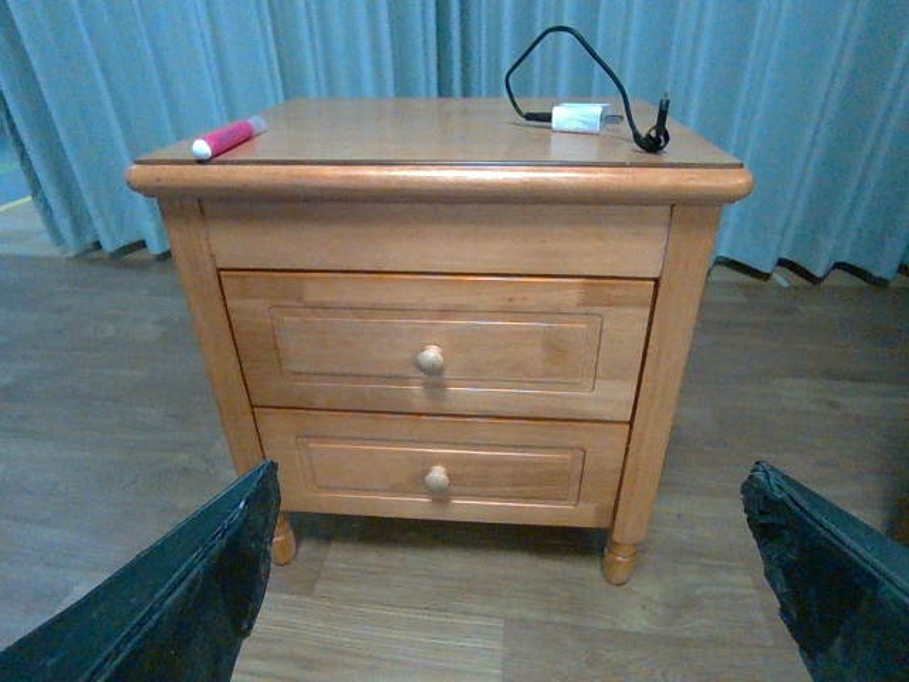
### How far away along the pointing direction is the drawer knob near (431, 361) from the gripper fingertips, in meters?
0.354 m

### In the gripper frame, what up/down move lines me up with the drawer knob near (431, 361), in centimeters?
19.3 cm down

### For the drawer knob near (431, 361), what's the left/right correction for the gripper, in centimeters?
3.1 cm left

